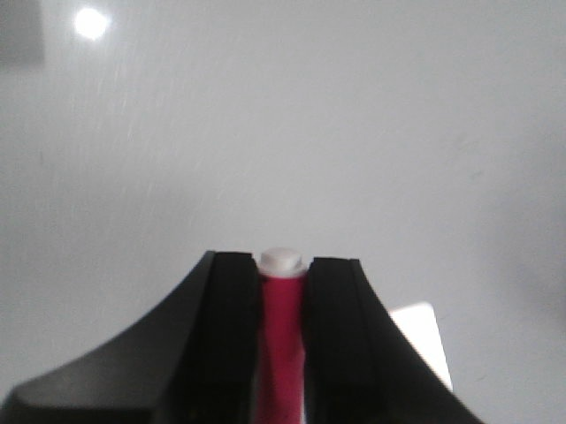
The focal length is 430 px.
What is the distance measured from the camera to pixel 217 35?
0.200 metres

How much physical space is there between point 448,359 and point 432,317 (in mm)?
22

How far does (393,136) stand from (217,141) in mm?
86

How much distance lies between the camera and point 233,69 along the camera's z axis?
202 mm

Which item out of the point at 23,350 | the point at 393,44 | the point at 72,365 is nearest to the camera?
the point at 72,365

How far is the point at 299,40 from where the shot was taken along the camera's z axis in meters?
0.207

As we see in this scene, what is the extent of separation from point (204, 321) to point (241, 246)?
11.3cm

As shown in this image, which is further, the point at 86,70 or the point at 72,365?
the point at 86,70

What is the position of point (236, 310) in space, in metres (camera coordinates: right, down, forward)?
(-0.010, 0.025, 0.092)

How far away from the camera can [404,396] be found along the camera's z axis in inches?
2.72

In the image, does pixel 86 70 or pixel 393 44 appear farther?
pixel 393 44

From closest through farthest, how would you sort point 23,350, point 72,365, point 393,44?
1. point 72,365
2. point 23,350
3. point 393,44

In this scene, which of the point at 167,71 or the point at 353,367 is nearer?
the point at 353,367

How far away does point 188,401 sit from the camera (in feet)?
0.240

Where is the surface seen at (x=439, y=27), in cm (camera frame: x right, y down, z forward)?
(7.9, -8.3, 22.1)

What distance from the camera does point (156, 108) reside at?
0.195 meters

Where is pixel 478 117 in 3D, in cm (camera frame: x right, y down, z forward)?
(10.0, -3.8, 22.4)

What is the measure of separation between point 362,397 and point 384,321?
2.3cm

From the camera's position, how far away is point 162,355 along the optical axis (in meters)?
0.073

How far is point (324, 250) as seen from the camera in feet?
0.680

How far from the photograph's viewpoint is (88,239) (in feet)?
0.618

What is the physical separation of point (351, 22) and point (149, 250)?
0.472 feet

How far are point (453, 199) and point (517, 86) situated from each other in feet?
0.231
